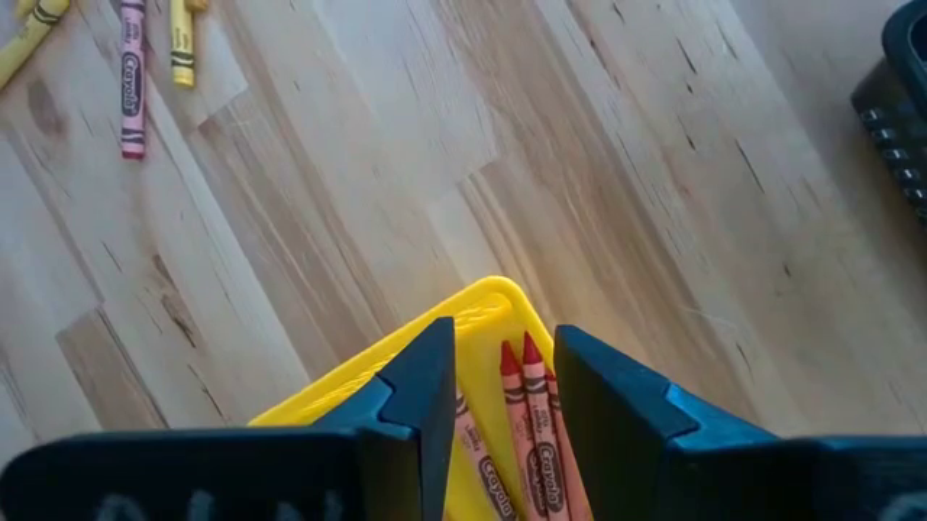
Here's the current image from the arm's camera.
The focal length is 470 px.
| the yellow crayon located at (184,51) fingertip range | 206 mm |
